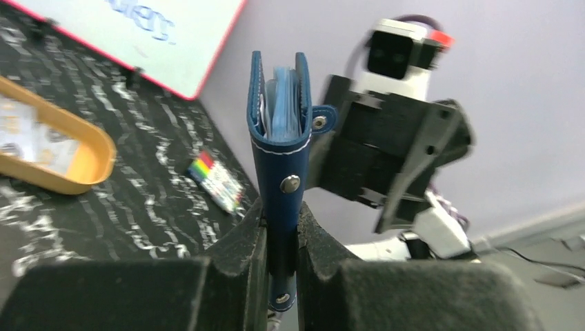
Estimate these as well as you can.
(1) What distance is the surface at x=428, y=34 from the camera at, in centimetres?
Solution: It's 24.5 cm away.
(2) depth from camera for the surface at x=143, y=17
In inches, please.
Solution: Depth: 22.4 in.
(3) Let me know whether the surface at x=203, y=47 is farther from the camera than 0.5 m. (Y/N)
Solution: Y
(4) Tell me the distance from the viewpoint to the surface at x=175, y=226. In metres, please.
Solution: Its depth is about 0.534 m.
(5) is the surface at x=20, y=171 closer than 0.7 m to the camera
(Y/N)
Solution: Y
